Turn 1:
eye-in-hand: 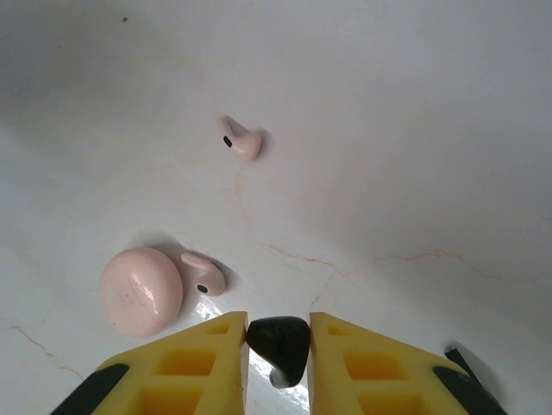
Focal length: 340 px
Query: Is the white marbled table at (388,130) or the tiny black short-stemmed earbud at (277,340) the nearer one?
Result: tiny black short-stemmed earbud
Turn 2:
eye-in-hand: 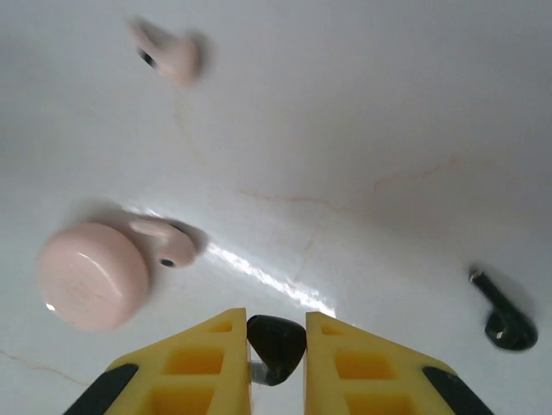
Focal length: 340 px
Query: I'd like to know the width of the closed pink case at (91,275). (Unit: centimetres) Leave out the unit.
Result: 4.8
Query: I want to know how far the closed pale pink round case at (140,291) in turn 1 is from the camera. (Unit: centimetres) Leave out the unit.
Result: 17.8
